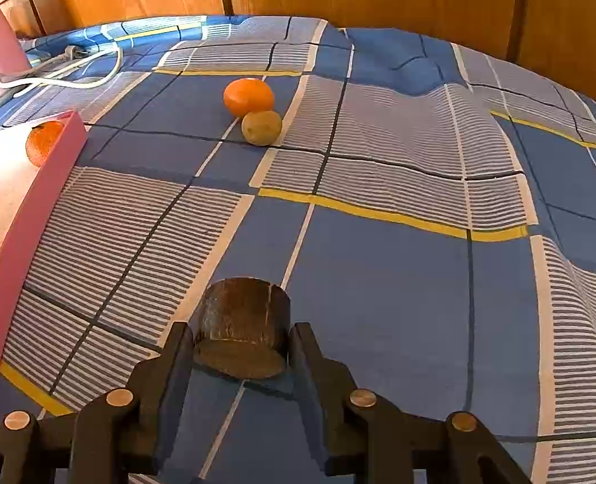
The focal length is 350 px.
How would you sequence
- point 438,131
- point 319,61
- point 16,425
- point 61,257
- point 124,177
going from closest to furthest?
point 16,425 → point 61,257 → point 124,177 → point 438,131 → point 319,61

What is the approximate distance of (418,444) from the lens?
0.070 metres

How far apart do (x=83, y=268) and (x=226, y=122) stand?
154mm

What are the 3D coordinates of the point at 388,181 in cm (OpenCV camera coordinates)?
(5.7, -3.7, 20.8)

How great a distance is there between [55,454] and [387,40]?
417 mm

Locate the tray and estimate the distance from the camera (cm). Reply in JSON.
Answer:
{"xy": [22, 241], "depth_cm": 15.3}

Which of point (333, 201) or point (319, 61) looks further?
point (319, 61)

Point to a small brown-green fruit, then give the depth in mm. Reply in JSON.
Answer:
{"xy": [261, 127], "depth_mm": 221}

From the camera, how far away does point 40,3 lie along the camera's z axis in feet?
1.231

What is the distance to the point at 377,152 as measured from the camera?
0.226 metres

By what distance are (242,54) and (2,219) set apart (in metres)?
0.273

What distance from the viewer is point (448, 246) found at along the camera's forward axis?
0.176 meters

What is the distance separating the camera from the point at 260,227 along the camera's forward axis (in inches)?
7.27

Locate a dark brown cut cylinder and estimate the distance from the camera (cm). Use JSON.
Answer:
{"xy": [242, 330], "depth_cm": 11.1}

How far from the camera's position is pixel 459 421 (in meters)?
0.072

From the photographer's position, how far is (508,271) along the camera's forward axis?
0.159 metres

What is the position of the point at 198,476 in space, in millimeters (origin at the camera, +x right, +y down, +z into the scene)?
(-33, 87, 102)

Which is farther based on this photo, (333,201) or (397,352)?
(333,201)

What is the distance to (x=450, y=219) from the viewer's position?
18.8 cm

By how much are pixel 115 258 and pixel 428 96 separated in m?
0.272
